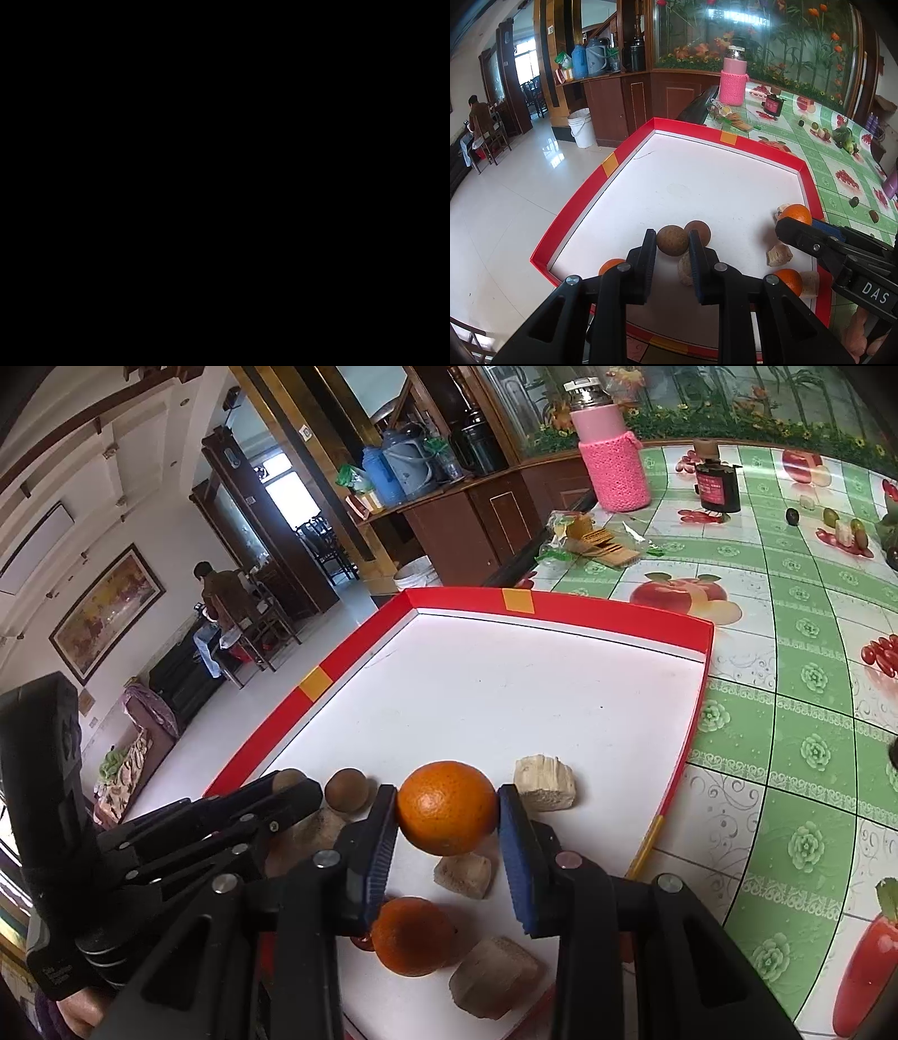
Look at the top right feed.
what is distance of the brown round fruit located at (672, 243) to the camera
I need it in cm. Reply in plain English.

The distance between the lens and the brown round fruit located at (672, 243) is 11.2cm.

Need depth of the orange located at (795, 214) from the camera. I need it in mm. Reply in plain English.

Measured from the camera, the orange located at (795, 214) is 108mm away.

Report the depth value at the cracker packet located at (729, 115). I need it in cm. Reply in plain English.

In camera coordinates, the cracker packet located at (729, 115) has a depth of 30.9cm.

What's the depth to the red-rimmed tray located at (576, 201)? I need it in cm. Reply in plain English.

Seen from the camera, the red-rimmed tray located at (576, 201) lies at a depth of 14.9cm.

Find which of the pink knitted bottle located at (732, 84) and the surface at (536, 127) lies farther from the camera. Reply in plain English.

In this photo, of the pink knitted bottle located at (732, 84) and the surface at (536, 127), the more distant one is the surface at (536, 127).

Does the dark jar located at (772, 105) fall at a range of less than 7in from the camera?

No.

